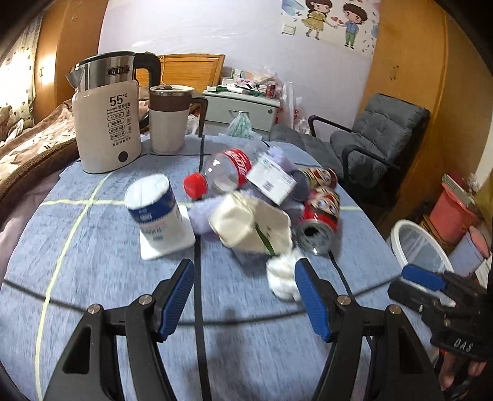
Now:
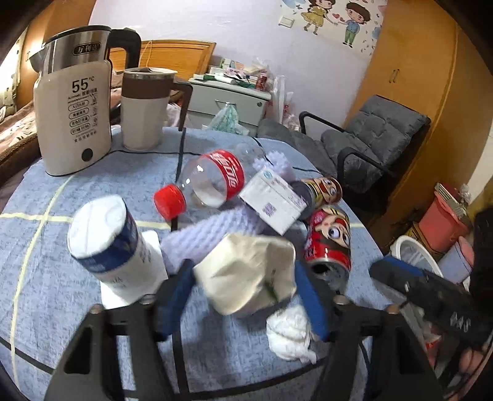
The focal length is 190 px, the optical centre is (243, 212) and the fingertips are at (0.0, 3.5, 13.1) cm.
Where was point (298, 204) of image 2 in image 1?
[289, 181]
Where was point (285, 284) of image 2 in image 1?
[281, 241]
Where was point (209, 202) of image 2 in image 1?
[225, 189]
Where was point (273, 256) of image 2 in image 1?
[266, 212]
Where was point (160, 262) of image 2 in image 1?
[188, 224]
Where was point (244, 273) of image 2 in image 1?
[242, 216]
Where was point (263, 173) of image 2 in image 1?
[263, 160]
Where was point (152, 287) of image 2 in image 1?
[183, 242]
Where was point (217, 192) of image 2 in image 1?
[232, 182]
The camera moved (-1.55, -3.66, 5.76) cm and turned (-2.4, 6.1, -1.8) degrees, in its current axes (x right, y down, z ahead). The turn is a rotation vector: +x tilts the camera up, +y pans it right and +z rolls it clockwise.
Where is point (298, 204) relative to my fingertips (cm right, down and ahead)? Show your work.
Same point in image 1: (289, 181)
Lens distortion: small
Corrected for the turn = (289, 181) rotated by (2.4, -6.1, 1.8) degrees = (269, 175)
Shift in x = 269 - 298 = -29 px
Pixels from centre = 269 - 243 = 26 px
Depth = (focal length * move right - pixels from centre * move ahead) / shift = (190 * (-1.55) - 26 * 5.76) / (-29) = (-294.5 - 149.76) / (-29) = -444.26 / (-29) = 15.3 cm
Right of the camera ≈ 4.6 cm
Down from the camera ≈ -0.7 cm
Offset = (right, down, depth) - fingertips = (4.6, -0.7, 15.3) - (0.0, 3.5, 13.1) = (4.6, -4.2, 2.2) cm
If I closed now, would that point be between the fingertips? no
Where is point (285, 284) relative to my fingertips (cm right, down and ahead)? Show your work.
Same point in image 1: (281, 241)
Lens distortion: too large to triangulate
Depth by eye ≈ 14.0 cm
Right of the camera ≈ 3.3 cm
Down from the camera ≈ 5.7 cm
Offset = (right, down, depth) - fingertips = (3.3, 5.7, 14.0) - (0.0, 3.5, 13.1) = (3.3, 2.2, 0.9) cm
If I closed now, would that point be between the fingertips? no
